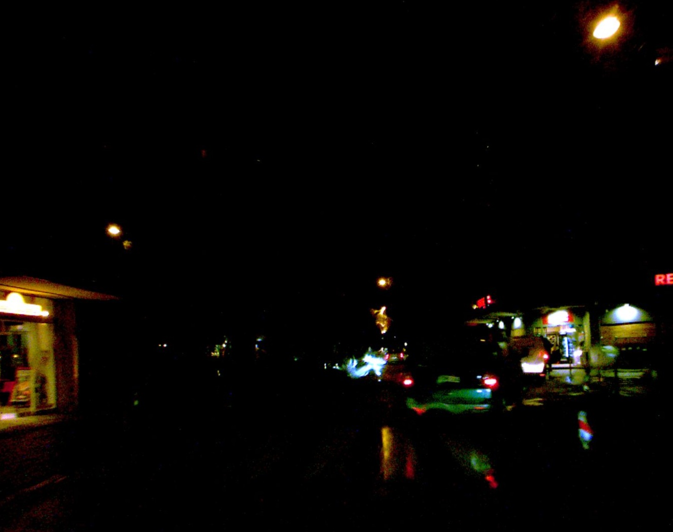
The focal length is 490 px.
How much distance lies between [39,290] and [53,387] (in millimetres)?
2633

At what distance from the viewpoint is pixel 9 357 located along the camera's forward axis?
12.1m

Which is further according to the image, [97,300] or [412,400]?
[97,300]

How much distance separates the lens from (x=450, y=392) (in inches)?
351

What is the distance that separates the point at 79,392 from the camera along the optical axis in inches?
506

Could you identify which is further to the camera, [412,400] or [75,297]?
[75,297]

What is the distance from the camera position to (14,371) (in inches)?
474

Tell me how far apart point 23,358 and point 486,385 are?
34.9 ft

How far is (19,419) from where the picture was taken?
5.86m

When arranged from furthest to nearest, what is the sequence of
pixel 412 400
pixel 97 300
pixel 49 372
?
pixel 97 300 > pixel 49 372 > pixel 412 400

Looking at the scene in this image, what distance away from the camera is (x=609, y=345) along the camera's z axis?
25.2m

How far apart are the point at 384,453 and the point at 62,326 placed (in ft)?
32.4

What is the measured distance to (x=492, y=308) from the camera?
96.2 ft

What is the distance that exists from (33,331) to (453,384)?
33.0ft

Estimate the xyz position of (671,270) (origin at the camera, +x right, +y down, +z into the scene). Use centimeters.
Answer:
(1735, 14, 2454)

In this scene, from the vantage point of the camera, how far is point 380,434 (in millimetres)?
8331

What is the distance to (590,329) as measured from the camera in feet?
84.6

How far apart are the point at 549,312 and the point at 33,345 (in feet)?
82.8

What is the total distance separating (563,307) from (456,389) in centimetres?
2170

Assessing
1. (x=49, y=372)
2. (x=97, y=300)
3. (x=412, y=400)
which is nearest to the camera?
(x=412, y=400)

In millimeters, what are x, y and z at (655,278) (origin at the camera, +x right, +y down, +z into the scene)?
(16652, 577, 24762)

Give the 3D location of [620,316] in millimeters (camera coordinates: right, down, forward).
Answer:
(15194, 2563, 25203)
